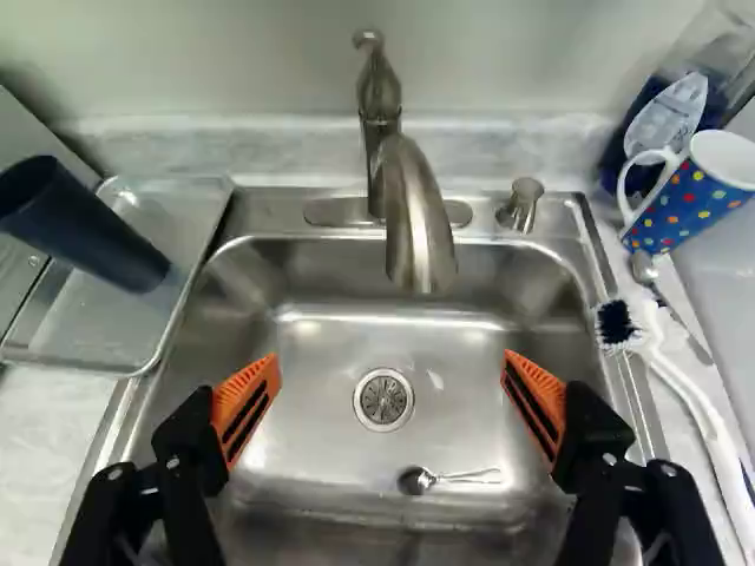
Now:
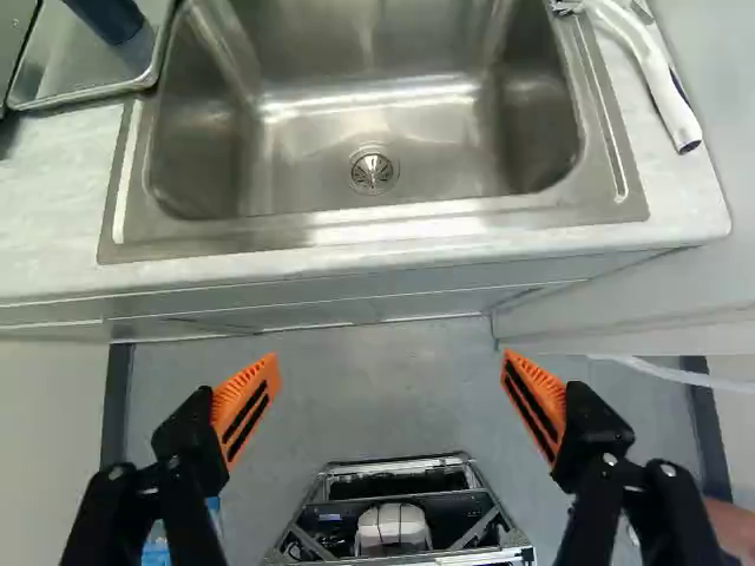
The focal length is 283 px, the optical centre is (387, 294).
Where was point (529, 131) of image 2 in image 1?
hidden
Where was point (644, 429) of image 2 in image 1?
out of view
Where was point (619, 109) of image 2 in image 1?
hidden
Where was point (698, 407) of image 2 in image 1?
out of view
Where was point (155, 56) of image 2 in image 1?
[167, 325]
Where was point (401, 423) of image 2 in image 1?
out of view
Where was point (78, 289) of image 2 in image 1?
out of view
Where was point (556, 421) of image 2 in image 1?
on the gripper
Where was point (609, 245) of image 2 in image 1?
out of view
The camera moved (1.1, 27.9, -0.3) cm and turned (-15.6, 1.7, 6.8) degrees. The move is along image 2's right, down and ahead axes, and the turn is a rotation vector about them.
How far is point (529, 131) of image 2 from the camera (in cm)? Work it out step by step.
Match in image 1: hidden, so can't triangulate
Estimated depth ≈ 41.1 cm
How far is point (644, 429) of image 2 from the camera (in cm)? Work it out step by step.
Match in image 1: out of view, so can't triangulate
Estimated depth ≈ 103.8 cm
